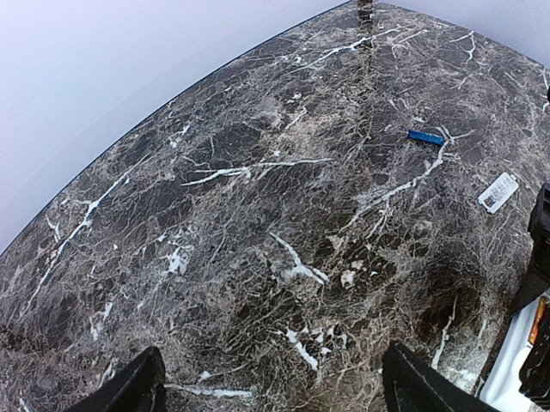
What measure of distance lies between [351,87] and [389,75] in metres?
0.069

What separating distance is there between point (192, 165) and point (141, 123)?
0.155m

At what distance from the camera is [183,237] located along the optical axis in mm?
289

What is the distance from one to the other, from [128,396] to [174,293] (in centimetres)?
19.9

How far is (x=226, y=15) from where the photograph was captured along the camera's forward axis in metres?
0.443

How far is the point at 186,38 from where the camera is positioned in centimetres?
42.0

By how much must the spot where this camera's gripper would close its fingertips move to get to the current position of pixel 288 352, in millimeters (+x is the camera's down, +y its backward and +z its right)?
(60, -120, 14)

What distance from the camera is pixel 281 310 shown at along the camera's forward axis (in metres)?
0.232

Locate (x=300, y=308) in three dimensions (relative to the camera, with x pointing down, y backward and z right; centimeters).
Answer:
(8.3, -23.0, 2.6)

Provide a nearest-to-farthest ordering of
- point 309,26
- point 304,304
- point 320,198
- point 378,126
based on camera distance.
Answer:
1. point 304,304
2. point 320,198
3. point 378,126
4. point 309,26

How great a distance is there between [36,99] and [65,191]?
0.144 metres

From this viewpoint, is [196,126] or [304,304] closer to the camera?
[304,304]

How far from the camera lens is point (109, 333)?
24.2 cm

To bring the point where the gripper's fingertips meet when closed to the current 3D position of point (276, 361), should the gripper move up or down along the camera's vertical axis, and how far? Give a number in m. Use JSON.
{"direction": "down", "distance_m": 0.067}

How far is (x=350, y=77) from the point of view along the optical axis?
0.389 m

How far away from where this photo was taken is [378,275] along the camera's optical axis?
233 mm

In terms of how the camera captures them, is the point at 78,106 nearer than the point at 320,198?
No

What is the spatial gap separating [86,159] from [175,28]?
0.831 ft

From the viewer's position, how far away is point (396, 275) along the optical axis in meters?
0.230

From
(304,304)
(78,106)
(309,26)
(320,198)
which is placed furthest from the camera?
(309,26)

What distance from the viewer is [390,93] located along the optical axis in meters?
0.357

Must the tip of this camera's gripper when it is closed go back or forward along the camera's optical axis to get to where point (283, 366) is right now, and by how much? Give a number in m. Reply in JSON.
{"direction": "forward", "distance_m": 0.114}

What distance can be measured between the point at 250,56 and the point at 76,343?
1.641 feet

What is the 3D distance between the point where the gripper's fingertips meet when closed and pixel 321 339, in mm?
136

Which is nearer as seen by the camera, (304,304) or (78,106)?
(304,304)

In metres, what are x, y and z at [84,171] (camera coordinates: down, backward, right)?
(-0.055, -0.387, -0.278)

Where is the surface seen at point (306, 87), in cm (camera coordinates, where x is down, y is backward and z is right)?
(-16.9, -39.0, 5.4)
